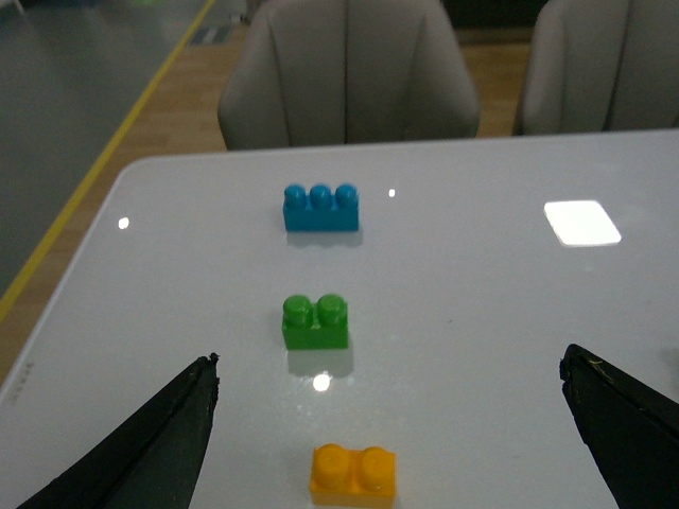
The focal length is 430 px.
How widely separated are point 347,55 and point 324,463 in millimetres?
773

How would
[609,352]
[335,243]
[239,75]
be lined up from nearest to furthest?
[609,352]
[335,243]
[239,75]

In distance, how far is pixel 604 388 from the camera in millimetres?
83

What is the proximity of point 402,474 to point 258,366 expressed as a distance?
0.17 metres

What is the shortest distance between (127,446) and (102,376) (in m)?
0.42

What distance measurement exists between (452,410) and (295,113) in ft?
2.24

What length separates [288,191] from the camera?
0.53 metres

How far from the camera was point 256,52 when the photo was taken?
2.610 feet

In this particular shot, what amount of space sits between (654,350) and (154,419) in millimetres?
496

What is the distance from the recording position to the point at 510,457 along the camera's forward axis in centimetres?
35.6

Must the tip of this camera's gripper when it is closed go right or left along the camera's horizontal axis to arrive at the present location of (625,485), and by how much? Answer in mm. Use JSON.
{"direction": "right", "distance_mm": 46}

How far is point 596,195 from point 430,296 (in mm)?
322

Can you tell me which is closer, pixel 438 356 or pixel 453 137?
pixel 438 356

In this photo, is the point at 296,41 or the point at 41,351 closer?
the point at 41,351

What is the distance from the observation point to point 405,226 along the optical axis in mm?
567

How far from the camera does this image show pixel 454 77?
30.28 inches

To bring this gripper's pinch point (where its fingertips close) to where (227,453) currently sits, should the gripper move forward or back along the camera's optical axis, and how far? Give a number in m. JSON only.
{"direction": "forward", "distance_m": 0.266}

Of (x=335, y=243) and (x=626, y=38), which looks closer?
(x=335, y=243)

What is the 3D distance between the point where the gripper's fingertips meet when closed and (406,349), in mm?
345

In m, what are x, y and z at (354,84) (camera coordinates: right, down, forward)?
(0.032, -0.359, 0.860)

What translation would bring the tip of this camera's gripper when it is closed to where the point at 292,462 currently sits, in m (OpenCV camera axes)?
(-0.049, 0.151, 0.258)

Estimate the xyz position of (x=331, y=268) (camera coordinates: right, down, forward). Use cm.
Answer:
(-1.0, 1.0, 51.8)

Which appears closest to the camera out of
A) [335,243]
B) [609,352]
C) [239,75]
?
[609,352]

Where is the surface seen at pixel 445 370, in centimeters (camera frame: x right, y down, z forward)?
(10.4, 10.8, 41.6)

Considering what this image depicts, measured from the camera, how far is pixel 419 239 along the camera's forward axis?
21.66 inches

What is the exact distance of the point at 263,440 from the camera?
1.229 ft

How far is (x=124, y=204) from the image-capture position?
2.078 feet
